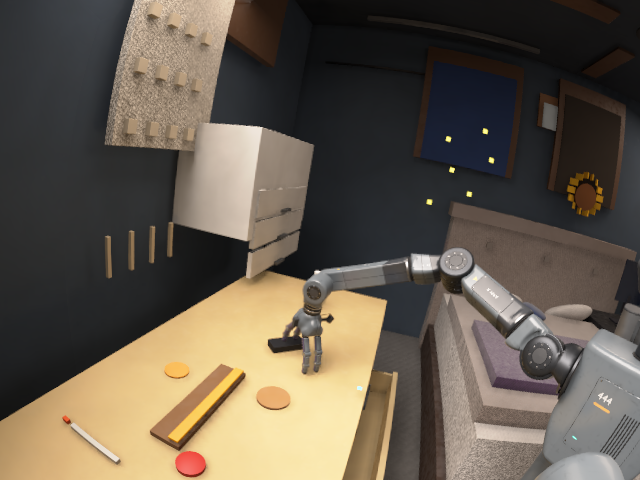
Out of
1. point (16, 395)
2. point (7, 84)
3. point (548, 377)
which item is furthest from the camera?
point (16, 395)

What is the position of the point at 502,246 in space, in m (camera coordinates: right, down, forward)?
(1.614, 0.057, 2.569)

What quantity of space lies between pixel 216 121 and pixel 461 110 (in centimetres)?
210.4

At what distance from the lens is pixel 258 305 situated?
1458mm

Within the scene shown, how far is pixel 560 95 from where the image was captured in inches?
90.00

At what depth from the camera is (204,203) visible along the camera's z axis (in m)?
1.583

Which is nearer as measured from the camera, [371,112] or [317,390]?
[317,390]

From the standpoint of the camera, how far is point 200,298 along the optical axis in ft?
7.006

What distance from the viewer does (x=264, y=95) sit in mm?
2361

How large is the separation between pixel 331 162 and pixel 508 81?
190.2 cm

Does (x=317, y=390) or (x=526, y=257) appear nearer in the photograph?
(x=317, y=390)

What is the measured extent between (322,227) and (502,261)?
1749mm

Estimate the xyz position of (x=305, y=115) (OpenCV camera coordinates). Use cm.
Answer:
(-14.3, -122.9, 305.3)

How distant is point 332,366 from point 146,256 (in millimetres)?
1108

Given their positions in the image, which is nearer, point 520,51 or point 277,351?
point 277,351

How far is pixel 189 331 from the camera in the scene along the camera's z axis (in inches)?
44.23

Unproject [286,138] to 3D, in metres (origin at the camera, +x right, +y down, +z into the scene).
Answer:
(-0.185, -0.562, 1.737)

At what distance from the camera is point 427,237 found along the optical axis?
2.954m

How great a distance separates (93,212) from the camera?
113.7 cm

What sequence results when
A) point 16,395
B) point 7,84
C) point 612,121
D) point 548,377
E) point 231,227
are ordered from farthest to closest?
point 612,121 > point 231,227 > point 16,395 > point 7,84 > point 548,377

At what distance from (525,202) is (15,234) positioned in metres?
3.540

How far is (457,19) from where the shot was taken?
212.4 cm

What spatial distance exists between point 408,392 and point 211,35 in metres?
2.656
